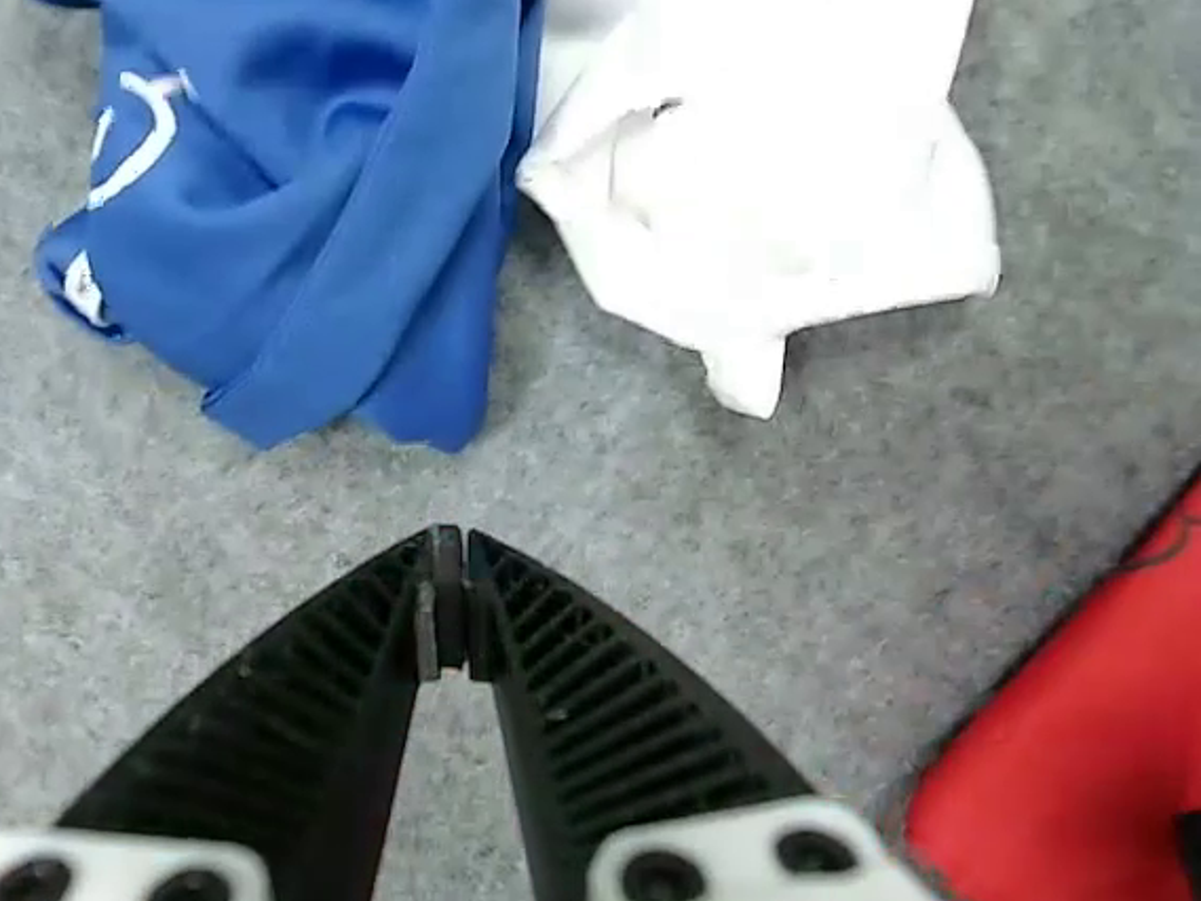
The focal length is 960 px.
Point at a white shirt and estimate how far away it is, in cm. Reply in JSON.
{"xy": [779, 138], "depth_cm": 21.0}
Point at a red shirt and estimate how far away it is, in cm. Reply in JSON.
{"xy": [1075, 792], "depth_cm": 25.8}
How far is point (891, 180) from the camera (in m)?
0.214
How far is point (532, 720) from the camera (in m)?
0.096
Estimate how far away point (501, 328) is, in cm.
24.6
